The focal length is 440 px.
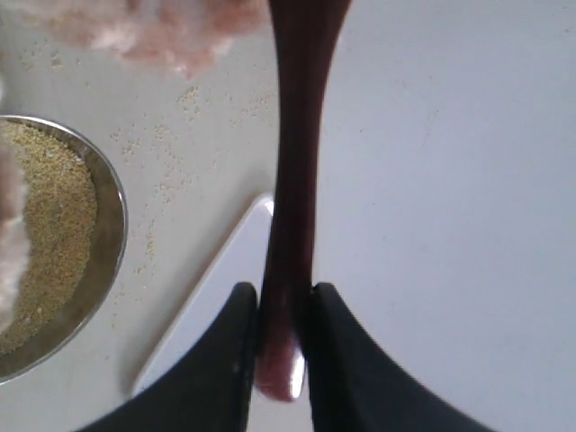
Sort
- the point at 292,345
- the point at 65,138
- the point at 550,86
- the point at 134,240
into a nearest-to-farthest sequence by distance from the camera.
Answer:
the point at 292,345 < the point at 65,138 < the point at 134,240 < the point at 550,86

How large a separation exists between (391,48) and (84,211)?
0.369m

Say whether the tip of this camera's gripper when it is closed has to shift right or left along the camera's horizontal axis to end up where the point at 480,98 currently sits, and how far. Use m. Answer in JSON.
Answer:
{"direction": "right", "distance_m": 0.200}

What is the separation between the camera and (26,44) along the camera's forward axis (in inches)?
10.54

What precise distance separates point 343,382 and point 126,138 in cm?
31.0

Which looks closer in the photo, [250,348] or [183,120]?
[250,348]

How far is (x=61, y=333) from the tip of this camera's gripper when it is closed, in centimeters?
19.8

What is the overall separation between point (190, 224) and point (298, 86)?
0.344 metres

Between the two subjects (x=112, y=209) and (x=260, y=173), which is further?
(x=260, y=173)

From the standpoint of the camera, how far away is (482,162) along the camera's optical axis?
0.483 metres

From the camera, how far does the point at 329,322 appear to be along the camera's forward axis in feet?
0.307

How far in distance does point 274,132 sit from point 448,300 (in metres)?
0.311

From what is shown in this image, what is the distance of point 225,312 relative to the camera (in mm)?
97

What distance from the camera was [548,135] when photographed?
0.435 meters

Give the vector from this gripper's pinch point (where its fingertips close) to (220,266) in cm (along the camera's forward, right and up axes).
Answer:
(35.5, -6.9, -4.3)

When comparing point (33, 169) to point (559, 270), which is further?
point (559, 270)

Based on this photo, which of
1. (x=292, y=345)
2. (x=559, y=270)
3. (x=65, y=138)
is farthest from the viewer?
(x=559, y=270)

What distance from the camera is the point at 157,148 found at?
371mm

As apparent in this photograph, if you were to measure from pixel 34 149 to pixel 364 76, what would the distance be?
38.3cm

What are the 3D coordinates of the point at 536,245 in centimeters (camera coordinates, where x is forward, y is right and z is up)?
(48.3, 27.0, -5.2)

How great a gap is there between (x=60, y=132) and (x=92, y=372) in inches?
8.58

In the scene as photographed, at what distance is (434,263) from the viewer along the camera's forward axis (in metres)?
0.568

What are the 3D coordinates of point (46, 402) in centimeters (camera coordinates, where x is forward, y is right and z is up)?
(33.3, -17.8, -15.3)

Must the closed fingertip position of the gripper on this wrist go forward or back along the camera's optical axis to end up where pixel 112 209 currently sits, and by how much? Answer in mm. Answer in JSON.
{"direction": "forward", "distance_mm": 157}

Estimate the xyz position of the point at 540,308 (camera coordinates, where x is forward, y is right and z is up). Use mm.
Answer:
(509, 289, -126)

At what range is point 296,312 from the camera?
10.8 centimetres

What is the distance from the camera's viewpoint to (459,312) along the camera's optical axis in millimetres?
573
